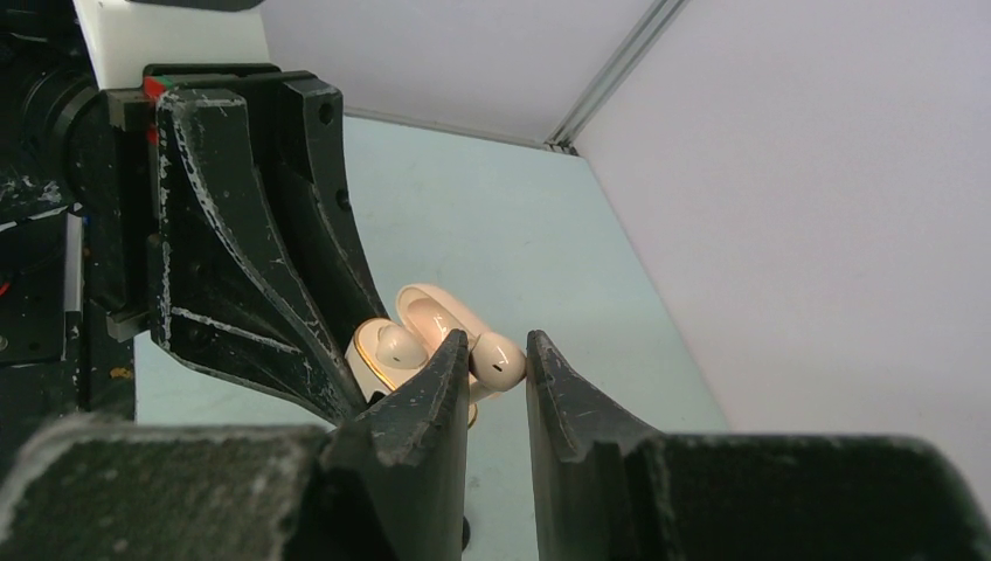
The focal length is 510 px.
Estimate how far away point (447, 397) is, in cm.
10.0
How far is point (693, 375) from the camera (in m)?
0.758
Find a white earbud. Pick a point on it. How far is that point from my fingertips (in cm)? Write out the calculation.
Where the fingertips would meet: pixel (497, 342), depth ≈ 14.9 cm
White earbud: pixel (401, 353), depth ≈ 17.3 cm
Ahead = object depth - fingertip depth = 17.3 - 14.9 = 2.4 cm
Right of the fingertips ≈ -3.3 cm
Down from the fingertips ≈ 0.7 cm
Straight-line distance = √(ahead² + right² + down²) = √(2.4² + (-3.3)² + 0.7²) = 4.1 cm
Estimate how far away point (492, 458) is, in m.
0.513
